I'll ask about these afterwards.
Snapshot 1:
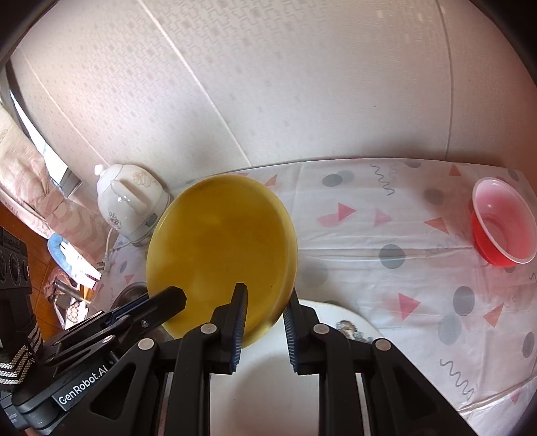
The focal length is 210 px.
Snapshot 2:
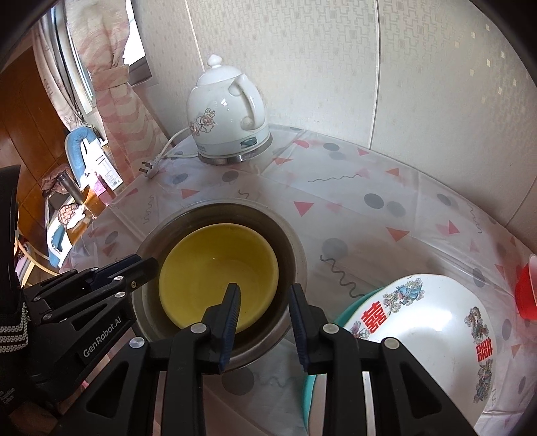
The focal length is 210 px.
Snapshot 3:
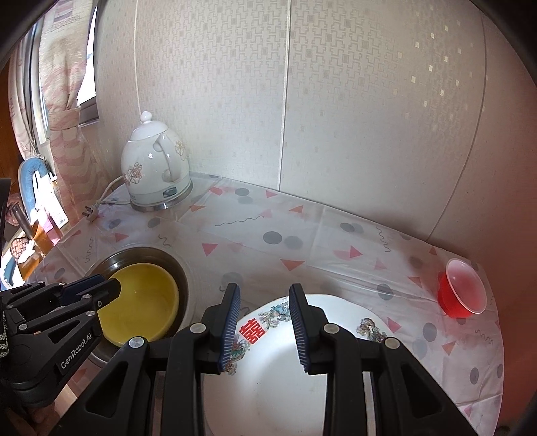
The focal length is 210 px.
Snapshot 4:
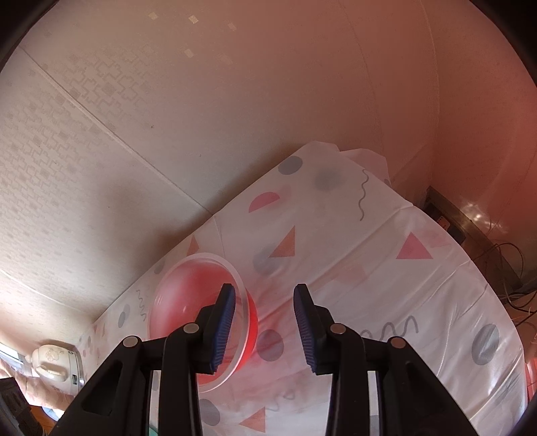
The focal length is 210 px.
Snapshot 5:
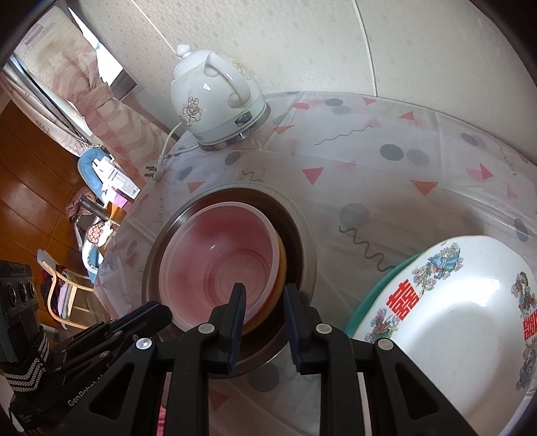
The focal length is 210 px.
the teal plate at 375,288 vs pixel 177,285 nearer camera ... the teal plate at 375,288
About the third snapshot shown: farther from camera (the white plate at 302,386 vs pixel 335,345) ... the white plate at 302,386
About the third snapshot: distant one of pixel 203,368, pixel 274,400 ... pixel 274,400
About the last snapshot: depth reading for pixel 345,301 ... 16 cm
